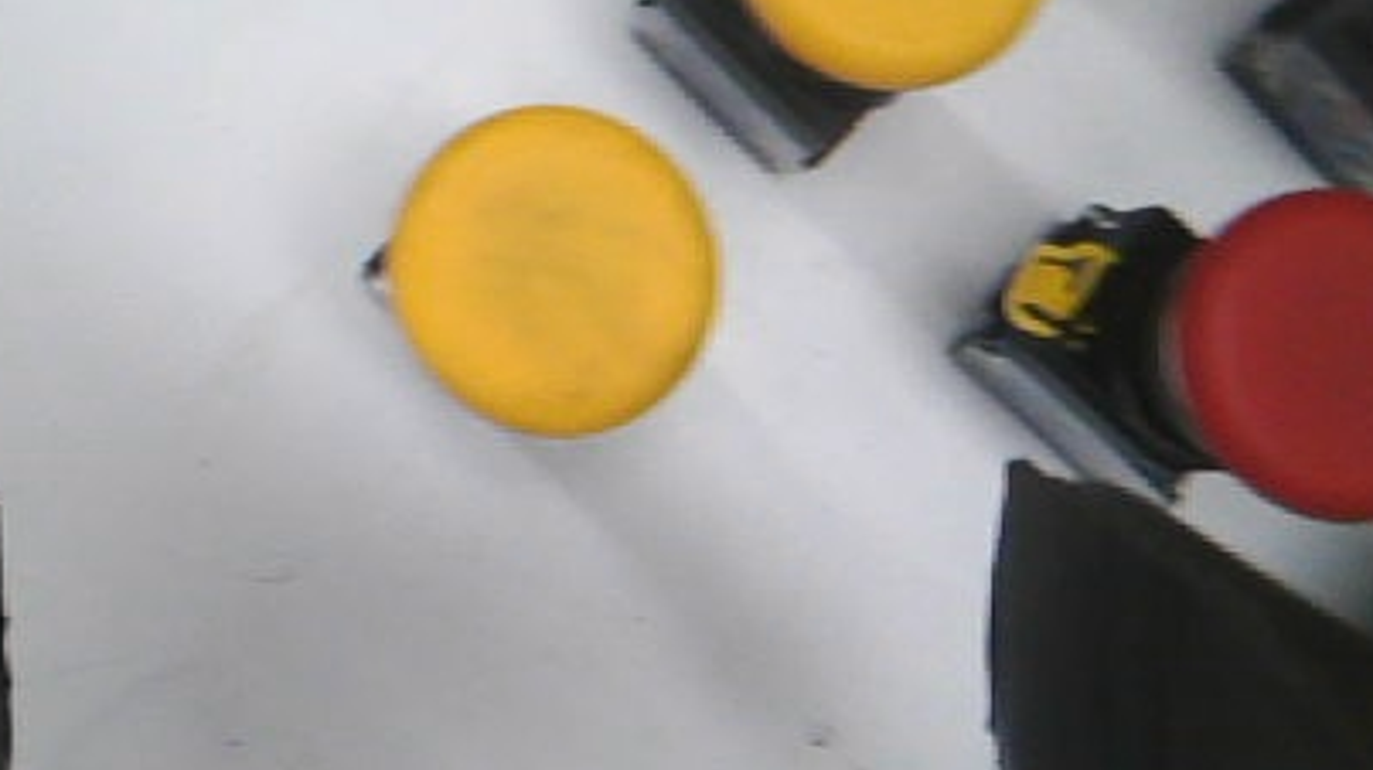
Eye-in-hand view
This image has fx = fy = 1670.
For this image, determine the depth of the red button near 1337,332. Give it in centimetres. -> 19.2 cm
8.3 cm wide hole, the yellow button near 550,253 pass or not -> yes
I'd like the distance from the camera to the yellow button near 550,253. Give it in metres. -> 0.188 m
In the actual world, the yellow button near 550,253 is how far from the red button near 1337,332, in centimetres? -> 9.1 cm
